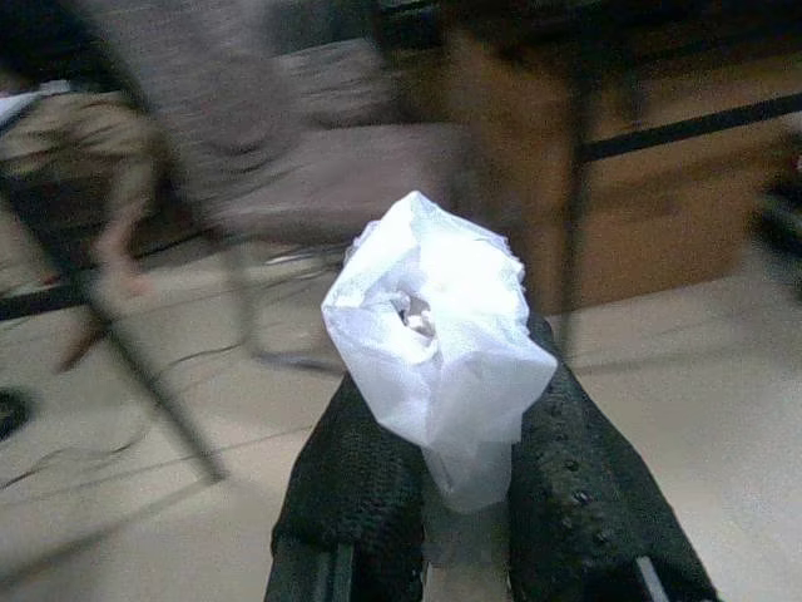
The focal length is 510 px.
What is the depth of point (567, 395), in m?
0.065
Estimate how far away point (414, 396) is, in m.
0.063
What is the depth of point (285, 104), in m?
1.036
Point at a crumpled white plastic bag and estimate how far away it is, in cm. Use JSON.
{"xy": [432, 340], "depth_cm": 6.5}
